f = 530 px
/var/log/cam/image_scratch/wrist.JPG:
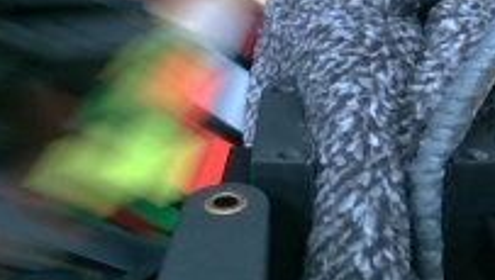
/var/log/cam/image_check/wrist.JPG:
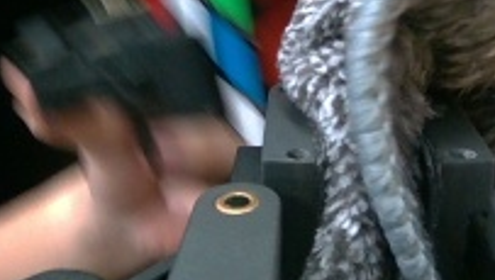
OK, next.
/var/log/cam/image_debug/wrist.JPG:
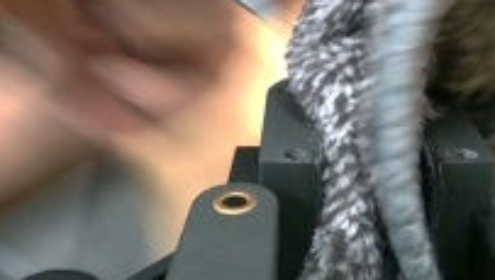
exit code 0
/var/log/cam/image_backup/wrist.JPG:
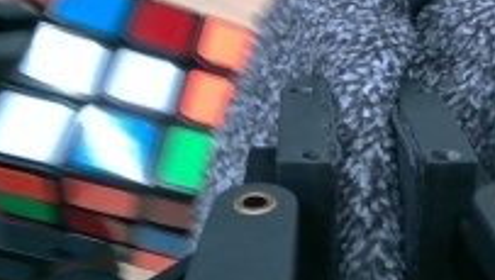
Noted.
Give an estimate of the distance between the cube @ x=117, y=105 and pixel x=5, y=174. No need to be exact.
around 0.03 m
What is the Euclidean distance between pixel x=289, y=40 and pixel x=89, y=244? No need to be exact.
around 0.09 m
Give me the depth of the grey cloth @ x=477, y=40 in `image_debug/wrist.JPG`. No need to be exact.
around 0.08 m
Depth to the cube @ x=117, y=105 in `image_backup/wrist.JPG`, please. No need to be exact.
around 0.14 m
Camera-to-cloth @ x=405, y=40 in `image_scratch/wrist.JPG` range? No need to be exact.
around 0.09 m
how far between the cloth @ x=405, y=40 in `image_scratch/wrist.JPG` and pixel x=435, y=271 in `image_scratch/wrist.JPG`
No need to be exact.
around 0.04 m
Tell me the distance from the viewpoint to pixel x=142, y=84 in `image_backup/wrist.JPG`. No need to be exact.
around 0.14 m
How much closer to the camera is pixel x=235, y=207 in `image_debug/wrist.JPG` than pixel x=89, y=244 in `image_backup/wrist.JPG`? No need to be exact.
0.08 m
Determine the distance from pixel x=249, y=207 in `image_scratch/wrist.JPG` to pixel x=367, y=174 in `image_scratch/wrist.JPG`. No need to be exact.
around 0.02 m
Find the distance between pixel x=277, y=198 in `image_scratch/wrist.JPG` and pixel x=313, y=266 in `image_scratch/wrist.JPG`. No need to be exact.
around 0.01 m
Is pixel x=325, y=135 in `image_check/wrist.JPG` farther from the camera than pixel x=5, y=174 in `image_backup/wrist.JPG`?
no
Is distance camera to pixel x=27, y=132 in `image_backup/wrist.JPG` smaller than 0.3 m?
yes
